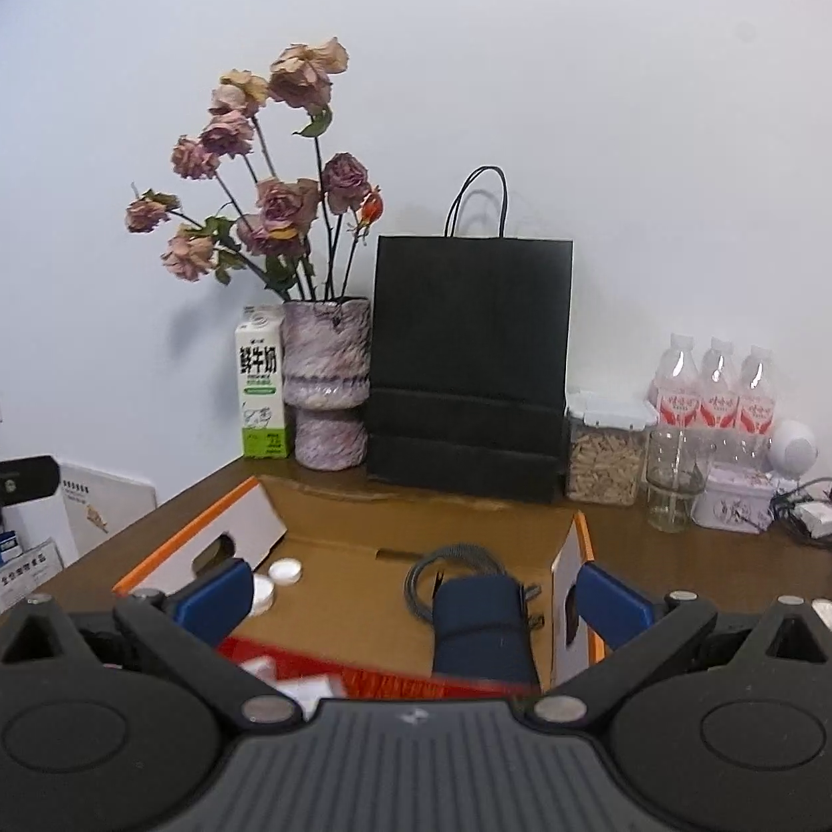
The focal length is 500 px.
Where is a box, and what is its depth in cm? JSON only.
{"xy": [257, 335], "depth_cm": 70.0}
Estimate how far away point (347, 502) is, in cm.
49.3
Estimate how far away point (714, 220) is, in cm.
54.8
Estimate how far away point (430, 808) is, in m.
0.040
